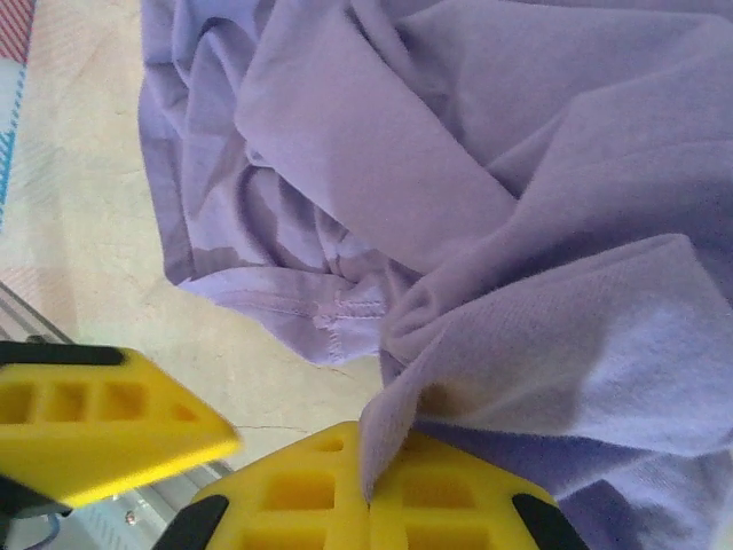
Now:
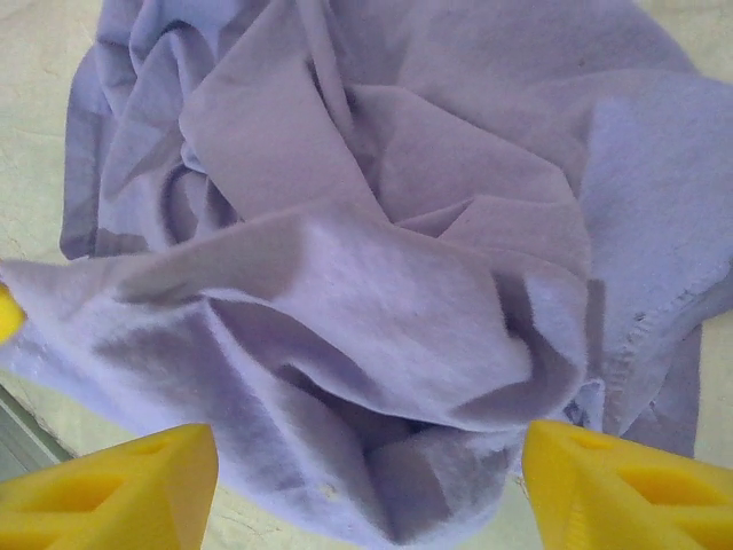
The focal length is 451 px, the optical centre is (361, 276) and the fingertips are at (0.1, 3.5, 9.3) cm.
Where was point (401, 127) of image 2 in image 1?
[471, 44]
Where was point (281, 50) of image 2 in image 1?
[315, 7]
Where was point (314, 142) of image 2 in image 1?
[373, 96]
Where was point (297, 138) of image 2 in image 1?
[353, 97]
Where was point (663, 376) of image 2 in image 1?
out of view
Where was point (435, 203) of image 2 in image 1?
[534, 123]
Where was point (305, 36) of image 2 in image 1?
out of view
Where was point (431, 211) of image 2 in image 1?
[529, 135]
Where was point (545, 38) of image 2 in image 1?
out of view
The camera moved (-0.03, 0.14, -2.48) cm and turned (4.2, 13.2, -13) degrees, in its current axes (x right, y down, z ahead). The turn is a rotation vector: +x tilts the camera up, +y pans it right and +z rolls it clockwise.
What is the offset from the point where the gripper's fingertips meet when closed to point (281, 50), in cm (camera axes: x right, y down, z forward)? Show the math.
Match in image 1: (315, 7)
Lens distortion: small
Corrected for the turn = (315, 7) rotated by (-4.2, -13.2, 13) degrees = (270, 27)
Disparity in y = 27 − 50 = -23 px
Pixels from centre = 27 − 276 = -249 px
Depth = (focal length × move down − pixels from centre × move ahead) / disparity = (451 × 0.14 − (-249) × (-2.48)) / (-23) = (63.14 − 617.52) / (-23) = -554.38 / (-23) = 24.1 cm
Right of the camera = (x − centre x) × depth / focal length = (281 − 361) × 24.1 / 451 = -4.3 cm
Down from the camera = (y − centre y) × depth / focal length = (50 − 276) × 24.1 / 451 = -12.1 cm
From the fingertips = (right, down, depth) − fingertips = (-4.3, -12.1, 24.1) − (0.1, 3.5, 9.3) = (-4.4, -15.6, 14.8) cm
Is that point where the fingertips would close? no
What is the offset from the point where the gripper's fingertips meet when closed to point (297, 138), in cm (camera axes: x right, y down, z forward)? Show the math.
Match in image 1: (353, 97)
Lens distortion: small
Corrected for the turn = (353, 97) rotated by (-4.2, -13.2, 13) degrees = (287, 122)
Disparity in y = 122 − 138 = -16 px
Pixels from centre = 122 − 276 = -154 px
Depth = (focal length × move down − pixels from centre × move ahead) / disparity = (451 × 0.14 − (-154) × (-2.48)) / (-16) = (63.14 − 381.92) / (-16) = -318.78 / (-16) = 19.9 cm
Right of the camera = (x − centre x) × depth / focal length = (297 − 361) × 19.9 / 451 = -2.8 cm
Down from the camera = (y − centre y) × depth / focal length = (138 − 276) × 19.9 / 451 = -6.1 cm
From the fingertips = (right, down, depth) − fingertips = (-2.8, -6.1, 19.9) − (0.1, 3.5, 9.3) = (-2.9, -9.6, 10.6) cm
Is that point where the fingertips would close? no
